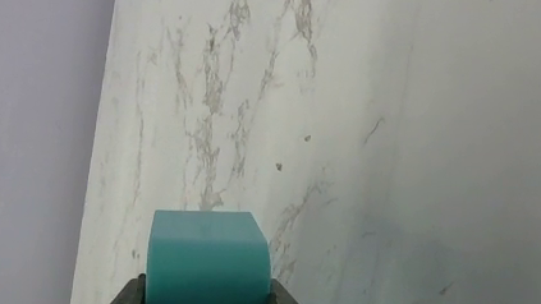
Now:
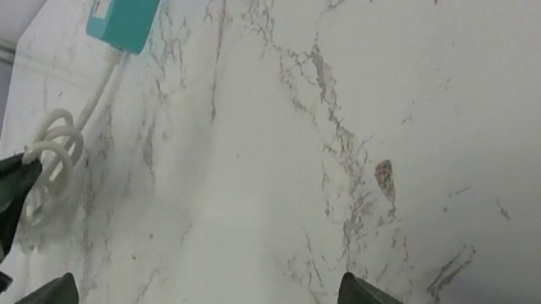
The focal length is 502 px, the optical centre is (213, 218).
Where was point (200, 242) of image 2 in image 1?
[399, 146]
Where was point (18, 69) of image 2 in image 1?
out of view
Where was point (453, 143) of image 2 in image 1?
out of view
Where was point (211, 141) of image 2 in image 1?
out of view
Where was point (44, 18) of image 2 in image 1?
out of view
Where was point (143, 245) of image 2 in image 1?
[295, 151]
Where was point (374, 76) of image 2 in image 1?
out of view
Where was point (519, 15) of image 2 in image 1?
out of view
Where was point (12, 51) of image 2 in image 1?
out of view
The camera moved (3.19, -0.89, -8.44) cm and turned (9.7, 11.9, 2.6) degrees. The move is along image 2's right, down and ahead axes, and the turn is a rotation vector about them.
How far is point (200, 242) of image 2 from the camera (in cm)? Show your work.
Match in image 1: (399, 146)
Lens distortion: small
Corrected for the turn = (399, 146) rotated by (-9.7, -11.9, -2.6) degrees = (285, 228)
Shift in x = 285 - 200 = 85 px
Pixels from centre = 285 - 213 = 72 px
Depth = (focal length * move right - pixels from centre * move ahead) / shift = (502 * 3.19 - 72 * (-8.44)) / 85 = (1601.38 - (-607.68)) / 85 = 2209.06 / 85 = 26.0 cm
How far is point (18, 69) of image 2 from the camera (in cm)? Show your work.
Match in image 1: out of view, so can't triangulate
Depth: about 73.7 cm
